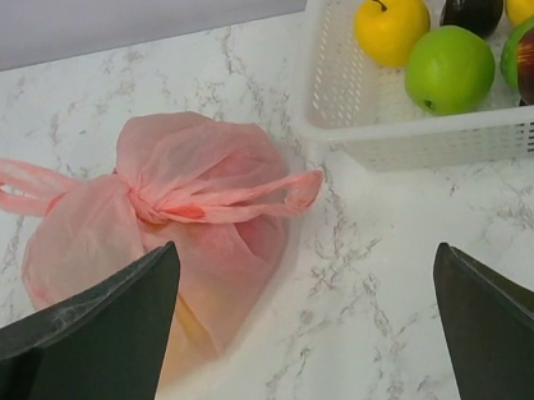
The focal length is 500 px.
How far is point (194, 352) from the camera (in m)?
0.420
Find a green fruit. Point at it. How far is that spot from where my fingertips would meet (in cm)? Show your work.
Where the fingertips would meet: at (304, 259), depth ≈ 14.9 cm
Green fruit: at (450, 65), depth ≈ 43.1 cm
Ahead = object depth − fingertip depth = 43.1 − 14.9 = 28.2 cm
Right of the fingertips ≈ 12.3 cm
Down from the fingertips ≈ -12.7 cm
Distance = √(ahead² + right² + down²) = √(28.2² + 12.3² + (-12.7)²) = 33.3 cm
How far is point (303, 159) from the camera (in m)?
0.533
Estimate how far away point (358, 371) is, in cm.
39.5
